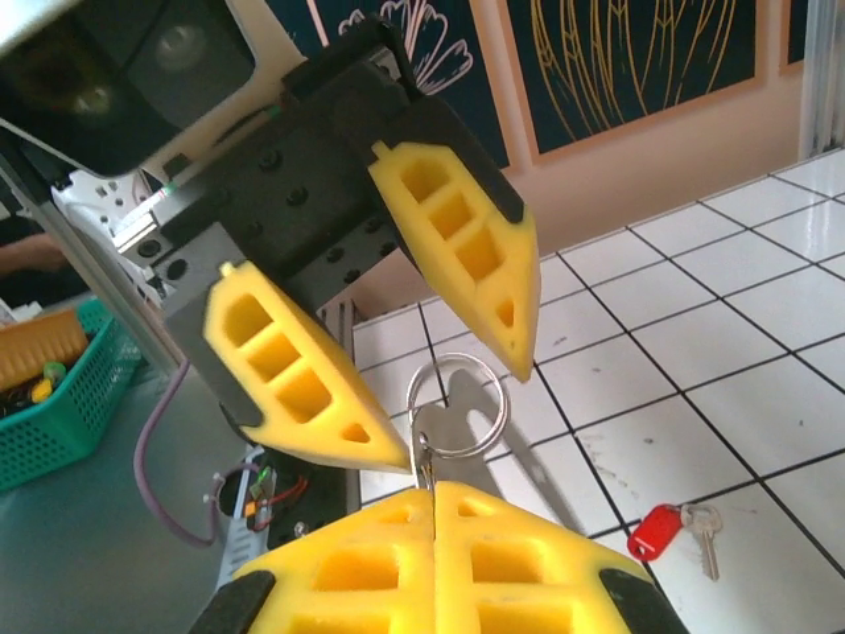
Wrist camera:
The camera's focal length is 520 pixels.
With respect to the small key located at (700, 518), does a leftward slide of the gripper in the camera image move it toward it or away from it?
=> away from it
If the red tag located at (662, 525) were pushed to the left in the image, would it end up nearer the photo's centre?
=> yes
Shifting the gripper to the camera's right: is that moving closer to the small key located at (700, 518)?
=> yes
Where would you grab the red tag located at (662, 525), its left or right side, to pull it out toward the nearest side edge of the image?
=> right
